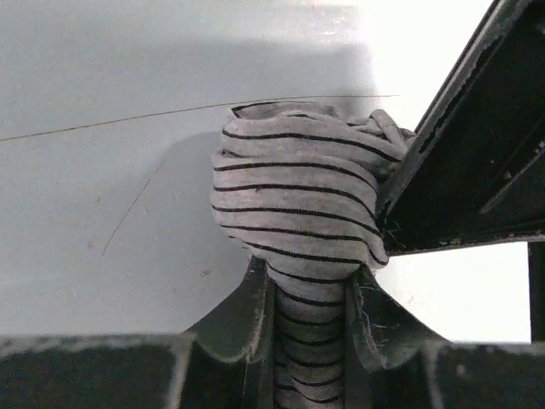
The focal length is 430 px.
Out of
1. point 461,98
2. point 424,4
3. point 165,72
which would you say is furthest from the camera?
point 424,4

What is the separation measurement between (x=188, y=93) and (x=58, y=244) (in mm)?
59

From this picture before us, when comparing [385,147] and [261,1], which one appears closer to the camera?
[385,147]

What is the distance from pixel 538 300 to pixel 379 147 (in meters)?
0.215

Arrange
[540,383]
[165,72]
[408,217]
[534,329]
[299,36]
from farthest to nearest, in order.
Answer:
[534,329] > [299,36] > [165,72] > [408,217] > [540,383]

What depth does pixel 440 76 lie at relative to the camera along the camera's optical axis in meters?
0.193

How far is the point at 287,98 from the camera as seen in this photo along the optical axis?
0.157m

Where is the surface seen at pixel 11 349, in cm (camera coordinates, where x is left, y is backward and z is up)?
(2.1, -3.7, -1.2)

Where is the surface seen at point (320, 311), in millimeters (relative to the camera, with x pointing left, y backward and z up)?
(-11, -97, -24)

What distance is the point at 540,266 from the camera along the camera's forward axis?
0.255 m

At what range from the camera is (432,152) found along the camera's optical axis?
0.102m

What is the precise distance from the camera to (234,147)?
0.389ft

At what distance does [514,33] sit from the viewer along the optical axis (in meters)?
0.080

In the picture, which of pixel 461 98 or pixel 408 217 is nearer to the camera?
pixel 461 98

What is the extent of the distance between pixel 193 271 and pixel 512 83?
108 mm

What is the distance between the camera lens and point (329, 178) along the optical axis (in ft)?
0.356

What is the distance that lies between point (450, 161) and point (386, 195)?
0.020 metres

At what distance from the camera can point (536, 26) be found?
0.255 ft

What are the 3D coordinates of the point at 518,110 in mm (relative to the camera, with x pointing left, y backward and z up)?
(-53, -88, 20)

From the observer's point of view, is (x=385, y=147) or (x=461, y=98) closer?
(x=461, y=98)

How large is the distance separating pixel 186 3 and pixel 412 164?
0.285ft

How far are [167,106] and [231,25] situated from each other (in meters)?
0.035

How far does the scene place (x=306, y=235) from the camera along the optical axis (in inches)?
4.27
